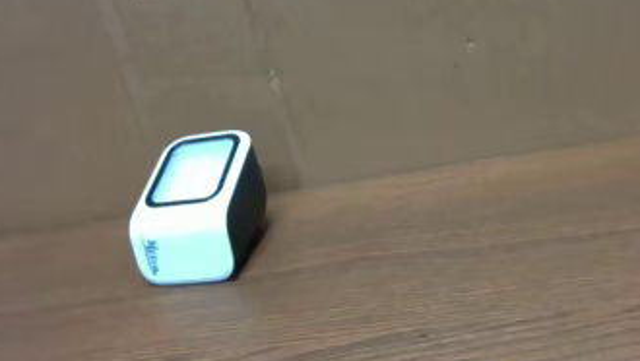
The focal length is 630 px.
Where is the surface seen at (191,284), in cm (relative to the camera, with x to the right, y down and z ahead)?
(-10.5, 8.7, 53.5)

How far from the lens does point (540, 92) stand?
0.579m

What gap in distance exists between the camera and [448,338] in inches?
15.17

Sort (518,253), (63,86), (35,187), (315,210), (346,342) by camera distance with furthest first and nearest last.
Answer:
(35,187) > (63,86) > (315,210) > (518,253) > (346,342)

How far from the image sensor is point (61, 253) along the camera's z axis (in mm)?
664

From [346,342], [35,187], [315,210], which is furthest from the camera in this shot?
[35,187]

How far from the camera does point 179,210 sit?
1.715 ft

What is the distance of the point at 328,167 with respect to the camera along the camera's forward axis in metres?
0.654

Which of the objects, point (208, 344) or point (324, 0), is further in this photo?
point (324, 0)

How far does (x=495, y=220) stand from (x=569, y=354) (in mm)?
171

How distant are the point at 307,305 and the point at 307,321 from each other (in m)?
0.019

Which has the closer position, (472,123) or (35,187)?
(472,123)

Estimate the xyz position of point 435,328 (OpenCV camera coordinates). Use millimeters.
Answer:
(75, 96, 399)

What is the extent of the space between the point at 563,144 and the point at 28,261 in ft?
1.808

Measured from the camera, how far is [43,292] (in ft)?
1.951

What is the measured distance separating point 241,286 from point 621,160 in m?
0.351

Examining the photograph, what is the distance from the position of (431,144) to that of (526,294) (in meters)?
0.245

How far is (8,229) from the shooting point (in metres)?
0.763

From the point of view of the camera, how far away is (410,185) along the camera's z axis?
60.1 cm

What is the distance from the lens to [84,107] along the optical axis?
0.679 meters

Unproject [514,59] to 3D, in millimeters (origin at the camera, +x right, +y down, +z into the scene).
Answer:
(182, -113, 572)

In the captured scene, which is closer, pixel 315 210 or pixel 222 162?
pixel 222 162

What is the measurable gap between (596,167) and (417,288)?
0.715 ft
